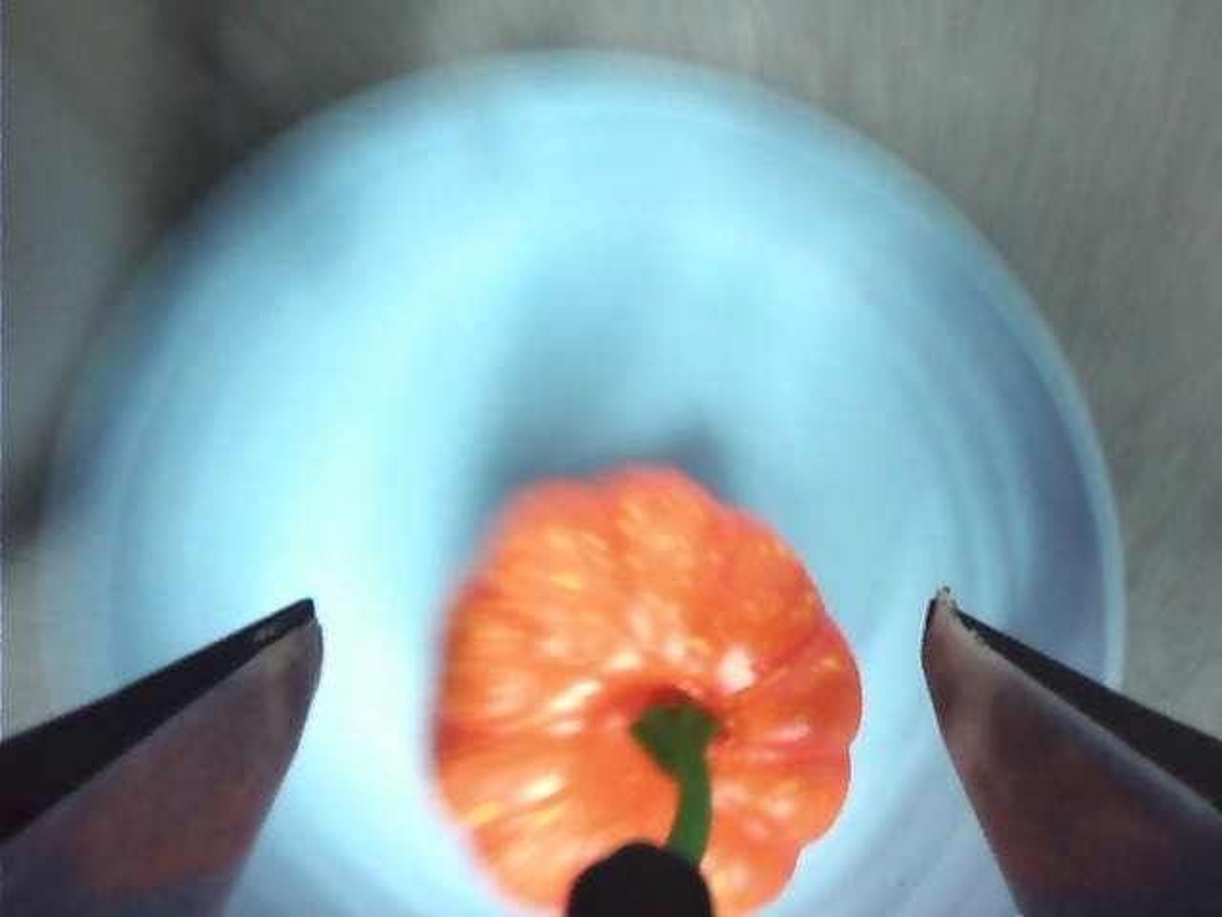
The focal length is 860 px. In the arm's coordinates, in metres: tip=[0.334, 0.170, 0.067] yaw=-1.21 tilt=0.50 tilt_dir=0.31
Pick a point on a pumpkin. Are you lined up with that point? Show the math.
Pumpkin: pixel (640, 669)
Where the gripper would land: (625, 621)
Offset right in the picture ≈ 0.003 m
Offset up in the picture ≈ -0.007 m
Picture right, in the arm's axes = (cos(yaw), sin(yaw)) = (cos(-1.21), sin(-1.21)) = (0.353, -0.936)
Picture up, in the arm's axes = (-sin(yaw), cos(yaw)) = (0.936, 0.353)
Move = offset right × picture right + offset up × picture up = 0.003 × (0.353, -0.936) + (-0.007) × (0.936, 0.353) = (-0.005, -0.005) m
Goal = tip + move = (0.334, 0.170) + (-0.005, -0.005) = (0.329, 0.165) m
Length of the move = √((-0.005)² + (-0.005)²) = 0.007 m
Lined up (within 0.02 m)? 0.007 < 0.02, so yes
